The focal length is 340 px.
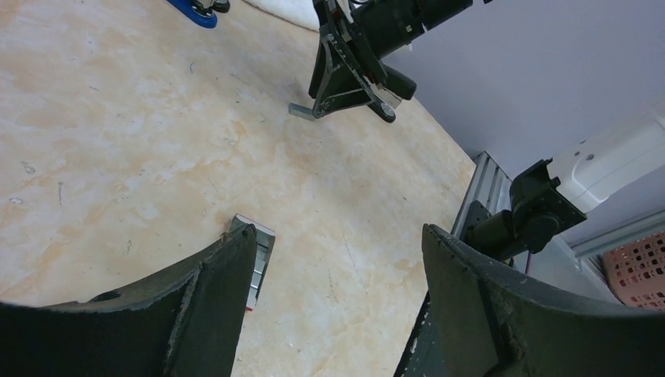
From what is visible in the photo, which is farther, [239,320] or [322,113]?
[322,113]

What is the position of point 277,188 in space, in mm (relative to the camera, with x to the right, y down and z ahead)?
(-61, 0, 343)

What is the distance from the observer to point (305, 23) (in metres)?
0.556

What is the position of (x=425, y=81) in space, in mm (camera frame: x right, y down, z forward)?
(192, -235, 743)

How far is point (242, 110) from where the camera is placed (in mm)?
374

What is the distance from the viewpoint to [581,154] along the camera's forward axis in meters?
0.381

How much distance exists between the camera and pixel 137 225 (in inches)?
9.66

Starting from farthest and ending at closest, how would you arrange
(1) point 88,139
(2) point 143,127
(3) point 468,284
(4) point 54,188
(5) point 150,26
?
1. (5) point 150,26
2. (2) point 143,127
3. (1) point 88,139
4. (4) point 54,188
5. (3) point 468,284

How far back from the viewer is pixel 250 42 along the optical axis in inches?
17.66

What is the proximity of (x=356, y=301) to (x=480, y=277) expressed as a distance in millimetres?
254

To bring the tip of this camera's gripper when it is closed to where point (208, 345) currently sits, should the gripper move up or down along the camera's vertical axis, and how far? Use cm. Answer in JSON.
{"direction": "down", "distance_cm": 2.5}

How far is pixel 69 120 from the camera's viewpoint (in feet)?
0.841

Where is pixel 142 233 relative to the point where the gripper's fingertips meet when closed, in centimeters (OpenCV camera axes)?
(-14.2, 1.3, 9.5)

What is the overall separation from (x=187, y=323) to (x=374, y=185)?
0.374 meters

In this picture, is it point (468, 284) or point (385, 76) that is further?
point (385, 76)

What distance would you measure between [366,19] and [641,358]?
347mm

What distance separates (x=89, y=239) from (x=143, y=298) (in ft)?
0.646

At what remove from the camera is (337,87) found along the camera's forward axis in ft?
1.252

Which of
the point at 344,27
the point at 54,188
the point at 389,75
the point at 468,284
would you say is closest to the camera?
the point at 468,284

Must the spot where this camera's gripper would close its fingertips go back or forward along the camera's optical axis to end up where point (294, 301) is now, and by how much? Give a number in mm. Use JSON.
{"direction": "forward", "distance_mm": 138}

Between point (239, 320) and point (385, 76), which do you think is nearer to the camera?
point (239, 320)

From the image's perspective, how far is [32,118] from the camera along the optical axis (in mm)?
241

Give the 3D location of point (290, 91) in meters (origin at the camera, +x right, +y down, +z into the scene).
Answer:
(-0.062, -0.127, 0.446)

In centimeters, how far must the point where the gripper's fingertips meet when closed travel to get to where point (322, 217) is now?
21.1

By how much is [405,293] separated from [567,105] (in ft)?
1.742

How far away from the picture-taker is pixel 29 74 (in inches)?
10.12

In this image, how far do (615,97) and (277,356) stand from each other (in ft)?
2.333
